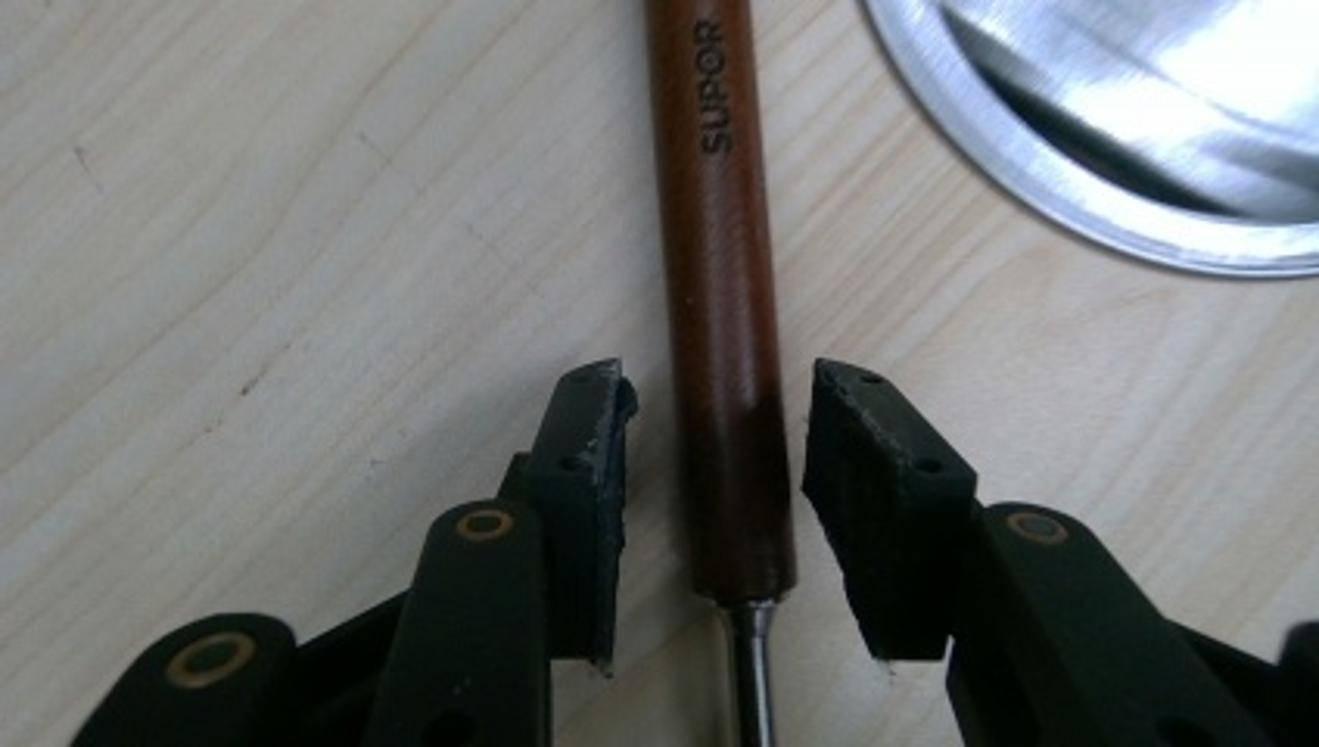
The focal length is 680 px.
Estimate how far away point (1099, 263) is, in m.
0.123
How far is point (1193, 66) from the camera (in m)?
0.121
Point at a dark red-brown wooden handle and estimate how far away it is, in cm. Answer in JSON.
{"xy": [701, 54], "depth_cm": 11.5}
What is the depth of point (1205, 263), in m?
0.122
